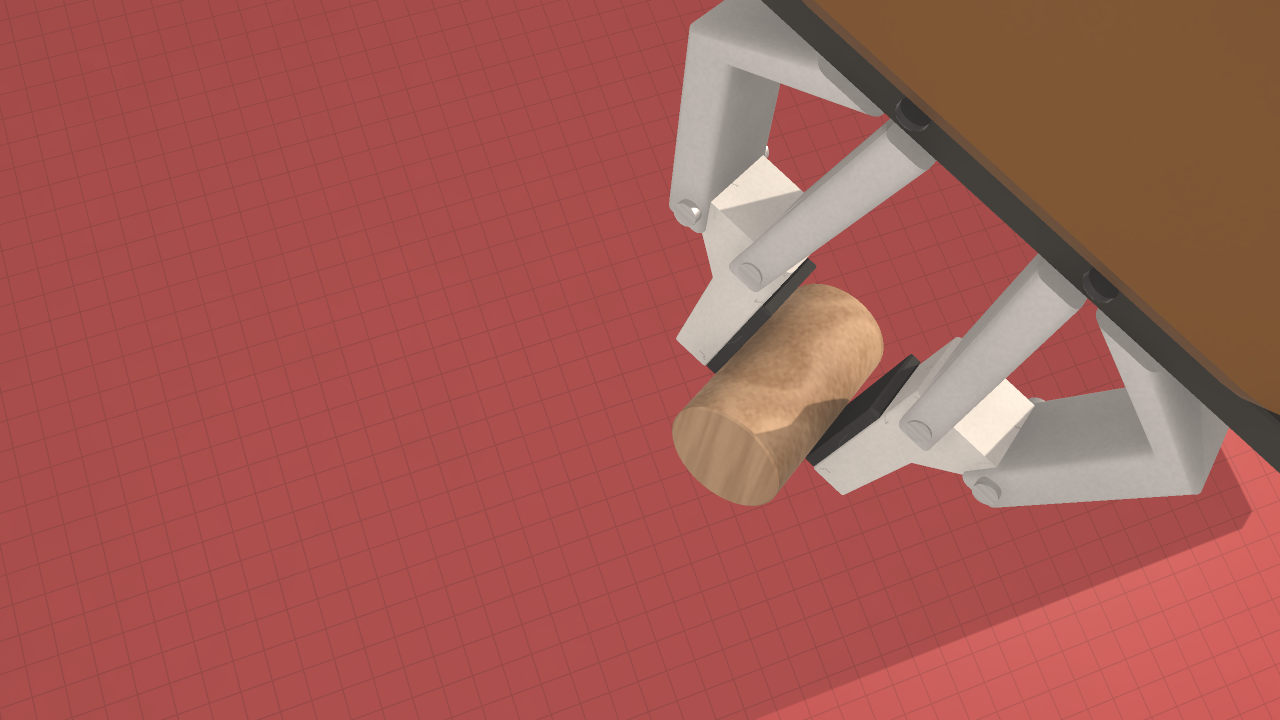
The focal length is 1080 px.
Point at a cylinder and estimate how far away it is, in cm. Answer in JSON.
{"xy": [778, 395], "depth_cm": 19.7}
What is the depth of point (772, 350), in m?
0.205
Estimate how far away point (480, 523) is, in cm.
110.3
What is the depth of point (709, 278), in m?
1.198
